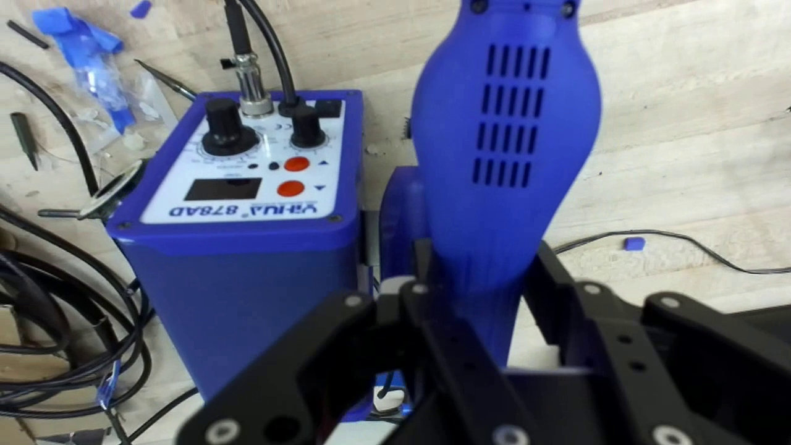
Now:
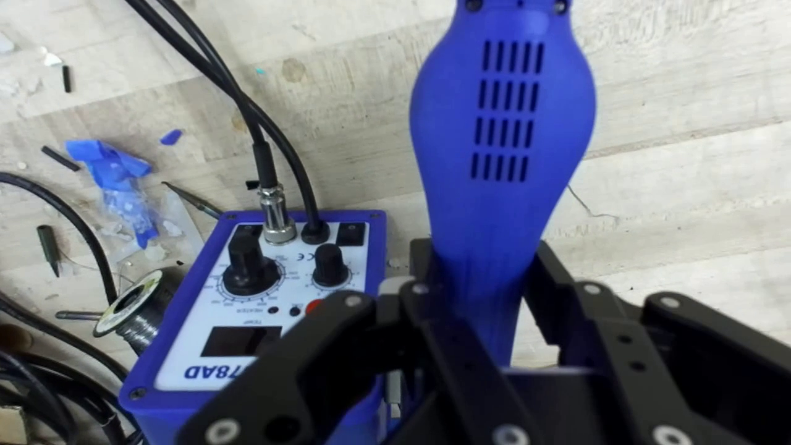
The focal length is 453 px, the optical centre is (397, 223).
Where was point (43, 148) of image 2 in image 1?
[9, 23]
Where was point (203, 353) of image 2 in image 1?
[186, 198]
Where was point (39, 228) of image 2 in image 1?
[13, 116]
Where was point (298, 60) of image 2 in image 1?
out of view
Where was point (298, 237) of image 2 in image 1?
[275, 112]
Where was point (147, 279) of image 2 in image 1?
[127, 168]
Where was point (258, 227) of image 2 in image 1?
[235, 100]
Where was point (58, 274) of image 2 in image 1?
[36, 168]
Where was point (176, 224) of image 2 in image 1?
[152, 106]
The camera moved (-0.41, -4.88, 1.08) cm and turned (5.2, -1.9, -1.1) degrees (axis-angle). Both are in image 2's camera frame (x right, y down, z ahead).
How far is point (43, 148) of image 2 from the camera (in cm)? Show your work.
Match in image 1: (9, 23)
Lens distortion: small
With the camera's turn undone = (9, 23) rotated by (-5.2, 1.9, 1.1) degrees = (50, 68)
Disparity in y = 68 − 148 = -80 px
Pixels from centre = 68 − 223 = -155 px
Depth = (focal length × move down − pixels from centre × move ahead) / disparity = (453 × (-4.88) − (-155) × 1.08) / (-80) = (-2210.64 − (-167.4)) / (-80) = -2043.24 / (-80) = 25.5 cm
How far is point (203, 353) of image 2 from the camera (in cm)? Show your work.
Match in image 1: (186, 198)
Lens distortion: small
With the camera's turn undone = (186, 198) rotated by (-5.2, 1.9, 1.1) degrees = (204, 235)
Disparity in y = 235 − 353 = -118 px
Pixels from centre = 235 − 223 = 12 px
Depth = (focal length × move down − pixels from centre × move ahead) / disparity = (453 × (-4.88) − 12 × 1.08) / (-118) = (-2210.64 − 12.96) / (-118) = -2223.6 / (-118) = 18.8 cm
